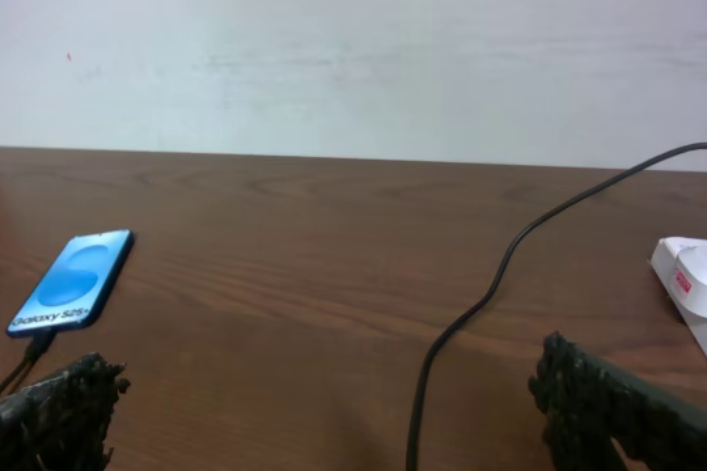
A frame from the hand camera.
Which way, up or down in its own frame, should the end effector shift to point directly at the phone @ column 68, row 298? Down
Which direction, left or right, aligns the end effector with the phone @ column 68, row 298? Left
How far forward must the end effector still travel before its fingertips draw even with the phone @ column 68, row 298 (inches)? Approx. 10.1 in
